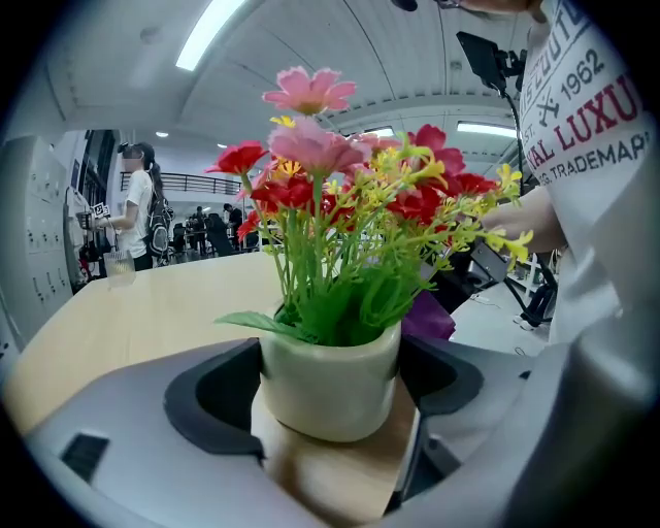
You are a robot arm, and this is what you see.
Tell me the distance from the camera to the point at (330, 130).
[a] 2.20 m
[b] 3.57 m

a

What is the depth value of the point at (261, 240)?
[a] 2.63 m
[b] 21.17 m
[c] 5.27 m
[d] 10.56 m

a

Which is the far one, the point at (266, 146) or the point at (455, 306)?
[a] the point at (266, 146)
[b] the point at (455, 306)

a

